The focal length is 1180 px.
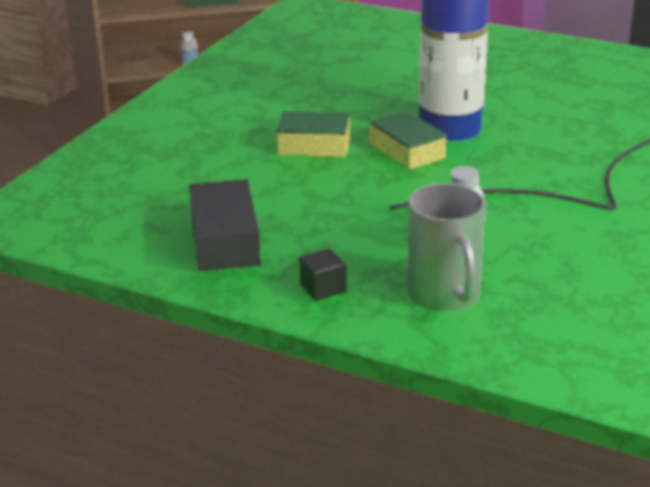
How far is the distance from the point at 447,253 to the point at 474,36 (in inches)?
16.39

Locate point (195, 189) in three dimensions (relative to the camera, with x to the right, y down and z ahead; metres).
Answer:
(-0.153, -0.063, 1.390)

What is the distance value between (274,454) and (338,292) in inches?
48.18

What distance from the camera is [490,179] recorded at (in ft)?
4.92

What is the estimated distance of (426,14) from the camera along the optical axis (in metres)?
1.52

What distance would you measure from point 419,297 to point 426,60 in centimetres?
41.9

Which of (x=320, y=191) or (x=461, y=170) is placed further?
(x=320, y=191)

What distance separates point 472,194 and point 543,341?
6.70 inches

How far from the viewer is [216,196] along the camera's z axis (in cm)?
137.4

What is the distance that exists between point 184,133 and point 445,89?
0.36m

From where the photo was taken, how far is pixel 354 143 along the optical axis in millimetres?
1588

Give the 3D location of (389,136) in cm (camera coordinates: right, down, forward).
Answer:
(8.4, -14.0, 154.1)

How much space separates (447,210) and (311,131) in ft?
1.06

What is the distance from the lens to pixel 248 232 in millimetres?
1307

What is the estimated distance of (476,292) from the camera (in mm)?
1258

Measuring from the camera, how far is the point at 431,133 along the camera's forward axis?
1.53 metres

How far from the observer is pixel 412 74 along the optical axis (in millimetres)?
1781

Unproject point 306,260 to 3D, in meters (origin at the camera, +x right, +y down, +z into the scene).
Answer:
(-0.020, 0.018, 1.271)

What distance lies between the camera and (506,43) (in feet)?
6.18
